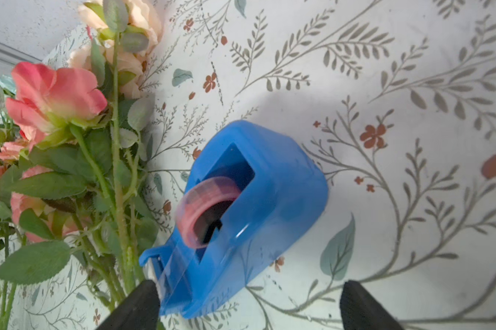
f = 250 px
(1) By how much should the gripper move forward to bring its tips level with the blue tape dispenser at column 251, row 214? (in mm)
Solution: I'd say 26 mm.
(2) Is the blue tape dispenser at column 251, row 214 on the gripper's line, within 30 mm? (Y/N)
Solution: Y.
